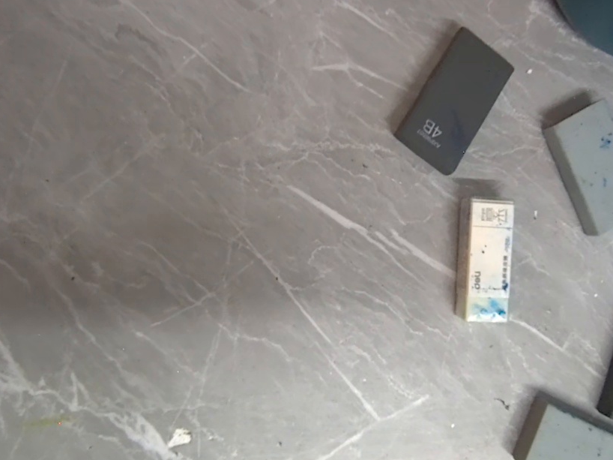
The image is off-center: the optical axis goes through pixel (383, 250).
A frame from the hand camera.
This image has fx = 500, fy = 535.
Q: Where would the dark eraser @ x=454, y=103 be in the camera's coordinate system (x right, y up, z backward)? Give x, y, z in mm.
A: (30, 49, -183)
